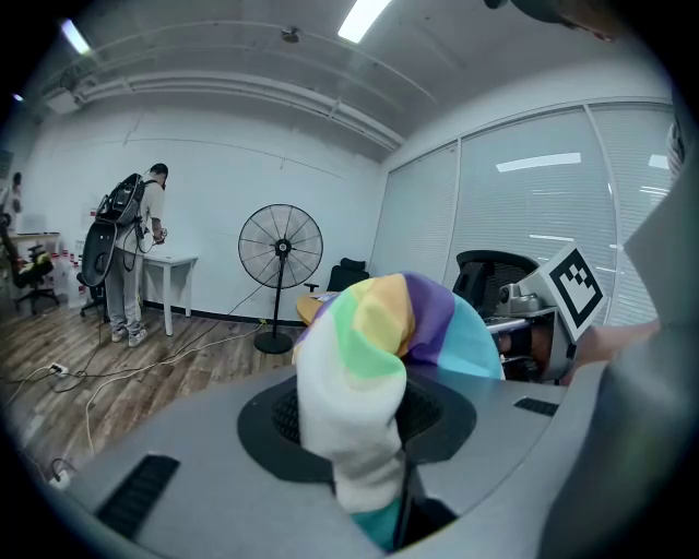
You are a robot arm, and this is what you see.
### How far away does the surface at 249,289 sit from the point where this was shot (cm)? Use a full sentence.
The camera sees the surface at 249,289 at a depth of 178.3 cm.

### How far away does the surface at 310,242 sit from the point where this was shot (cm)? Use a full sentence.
The camera sees the surface at 310,242 at a depth of 147.6 cm.

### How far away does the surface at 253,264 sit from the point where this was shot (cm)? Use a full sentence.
The camera sees the surface at 253,264 at a depth of 132.7 cm.

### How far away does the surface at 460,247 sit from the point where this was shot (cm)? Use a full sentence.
The camera sees the surface at 460,247 at a depth of 106.4 cm.

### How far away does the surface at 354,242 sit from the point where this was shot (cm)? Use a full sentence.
The camera sees the surface at 354,242 at a depth of 221.9 cm.

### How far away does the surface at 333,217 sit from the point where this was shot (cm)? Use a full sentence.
The camera sees the surface at 333,217 at a depth of 205.2 cm.

